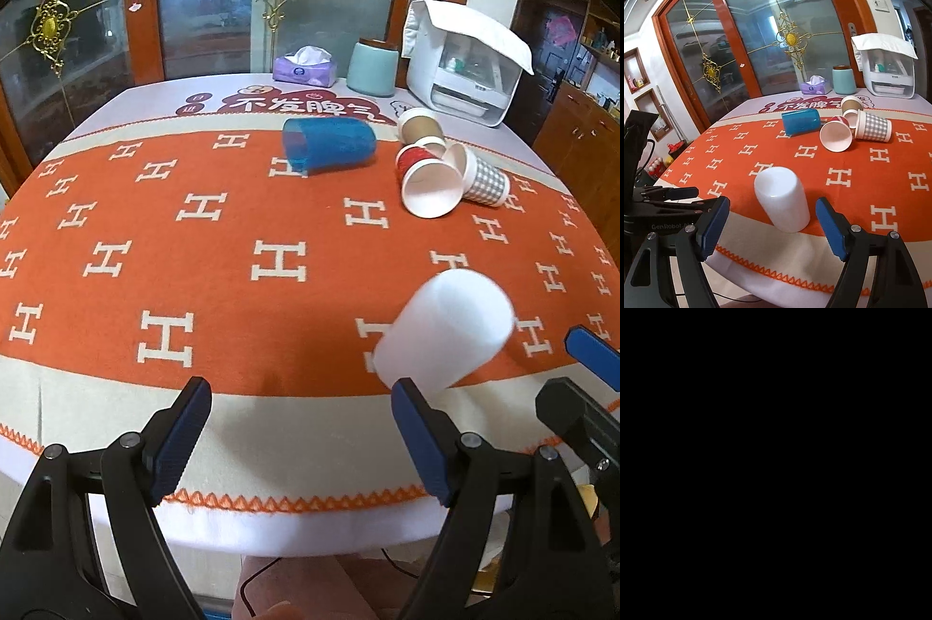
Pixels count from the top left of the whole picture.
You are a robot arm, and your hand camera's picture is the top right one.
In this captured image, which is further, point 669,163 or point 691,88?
point 669,163

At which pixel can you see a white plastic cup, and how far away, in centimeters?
(783, 198), 17.1 centimeters

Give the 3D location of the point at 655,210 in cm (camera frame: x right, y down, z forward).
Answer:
(-10.4, 4.6, 8.4)

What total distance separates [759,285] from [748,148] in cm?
38.1

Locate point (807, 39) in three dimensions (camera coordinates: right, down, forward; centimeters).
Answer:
(19.9, -74.3, 71.4)

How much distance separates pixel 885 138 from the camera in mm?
296

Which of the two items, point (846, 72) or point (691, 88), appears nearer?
point (846, 72)

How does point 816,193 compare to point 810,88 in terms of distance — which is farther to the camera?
point 810,88

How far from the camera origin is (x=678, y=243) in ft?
0.167

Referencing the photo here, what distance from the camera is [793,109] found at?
0.629 m

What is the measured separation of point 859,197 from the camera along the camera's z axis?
0.228 m

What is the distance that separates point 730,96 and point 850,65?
3.375ft

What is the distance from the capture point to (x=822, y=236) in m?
0.195

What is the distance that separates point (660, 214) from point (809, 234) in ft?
0.682

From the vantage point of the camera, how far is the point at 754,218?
25.4cm

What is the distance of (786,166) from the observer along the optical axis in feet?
1.135

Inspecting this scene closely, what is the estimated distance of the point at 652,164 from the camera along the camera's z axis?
1.150 m

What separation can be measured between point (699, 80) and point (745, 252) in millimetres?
1522
